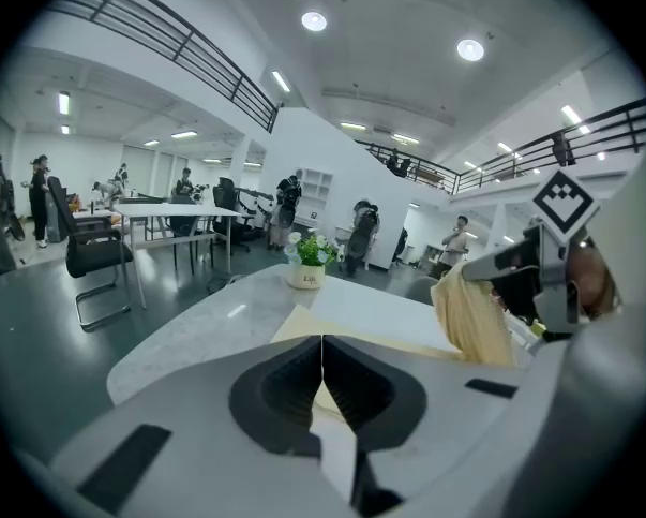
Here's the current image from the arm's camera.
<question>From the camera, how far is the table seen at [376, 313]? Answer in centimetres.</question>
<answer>It's roughly 48.0 centimetres from the lens.</answer>
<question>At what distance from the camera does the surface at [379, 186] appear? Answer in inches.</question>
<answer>It's roughly 140.2 inches from the lens.</answer>
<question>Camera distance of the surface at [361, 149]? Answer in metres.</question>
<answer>Depth: 3.408 metres.</answer>
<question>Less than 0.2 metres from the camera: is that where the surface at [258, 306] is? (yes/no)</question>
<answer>No</answer>
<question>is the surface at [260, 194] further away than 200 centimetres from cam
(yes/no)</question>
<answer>Yes</answer>
